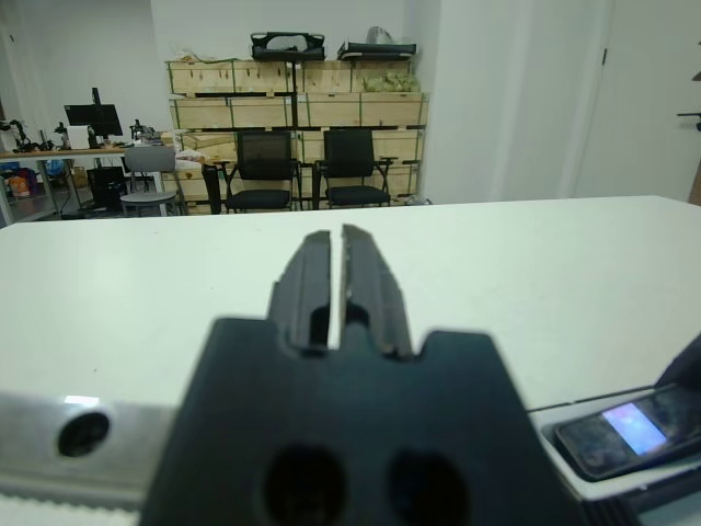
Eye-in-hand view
Where along the depth axis is the spot at <560, 125>, counting from the camera? Tell me briefly. Answer: It's 2.29 metres away.
Where along the depth axis is the spot at <151, 278>, counting from the camera? Tell me briefly. Answer: It's 0.36 metres away.
Where along the depth axis is the spot at <232, 68>, counting from the camera? Tell me briefly. Answer: It's 2.44 metres away.
Where along the depth axis is the spot at <429, 201>, counting from the camera? Tell me briefly. Answer: It's 2.51 metres away.
Where along the depth axis is the spot at <389, 130>, counting from the camera? Tell me briefly. Answer: It's 2.49 metres away.
Where along the depth axis is the spot at <49, 214>, counting from the camera? Tell me briefly. Answer: It's 3.26 metres away.
Work out how far the spot at <446, 183> is from the camera's viewpoint. Tell me briefly. Answer: About 2.46 metres.
If you measured straight from the spot at <49, 214> to the spot at <429, 201> with a ruler, what would you get? Tell me briefly. Answer: 3.71 metres
